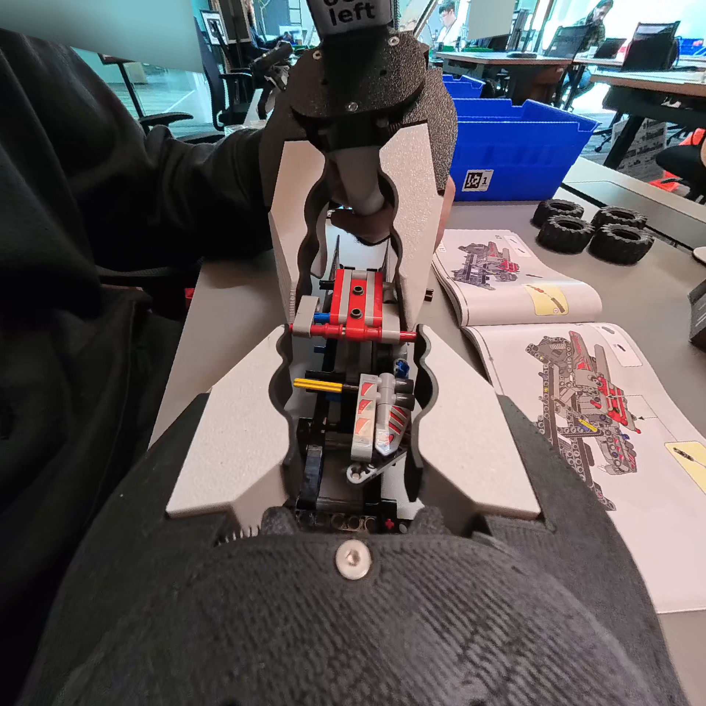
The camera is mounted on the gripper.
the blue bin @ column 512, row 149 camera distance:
41.6cm
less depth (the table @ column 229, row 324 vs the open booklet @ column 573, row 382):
the open booklet
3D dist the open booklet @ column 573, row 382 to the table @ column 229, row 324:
28.0cm
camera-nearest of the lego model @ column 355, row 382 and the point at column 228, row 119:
the lego model @ column 355, row 382
